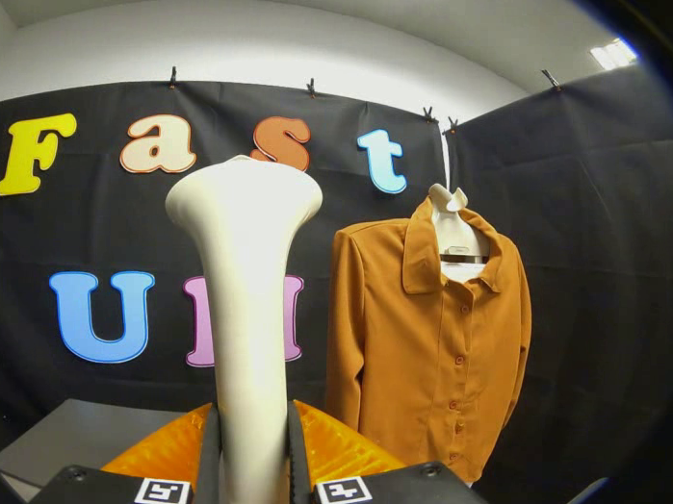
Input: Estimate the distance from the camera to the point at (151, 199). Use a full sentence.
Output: Relative to the camera, the point at (151, 199) sits at a depth of 31.5 in.
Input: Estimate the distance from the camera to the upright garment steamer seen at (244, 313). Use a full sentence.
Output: Relative to the camera, the upright garment steamer seen at (244, 313) sits at a depth of 4.8 in.
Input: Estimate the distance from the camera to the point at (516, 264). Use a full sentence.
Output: Relative to the camera, the point at (516, 264) sits at a depth of 23.2 in.
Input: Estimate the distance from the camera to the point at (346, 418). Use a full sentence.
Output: Relative to the camera, the point at (346, 418) sits at a depth of 16.6 in.
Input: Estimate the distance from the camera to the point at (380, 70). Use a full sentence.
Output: Relative to the camera, the point at (380, 70) sits at a depth of 50.5 in.
